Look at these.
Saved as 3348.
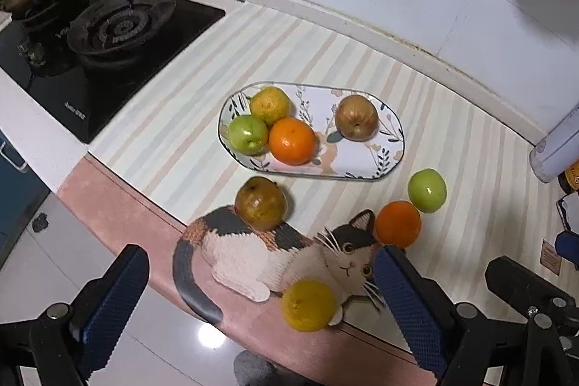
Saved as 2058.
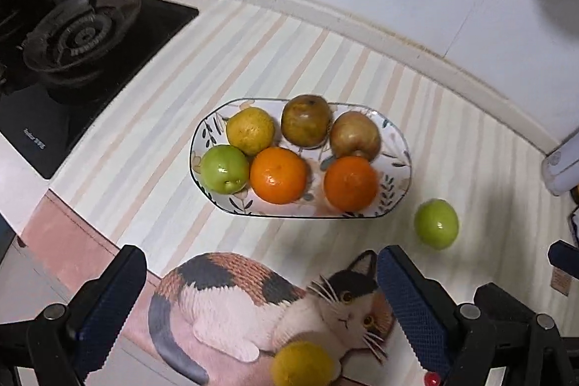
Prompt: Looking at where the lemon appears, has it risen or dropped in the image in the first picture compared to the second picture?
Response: dropped

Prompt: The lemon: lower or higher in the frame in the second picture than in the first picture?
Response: higher

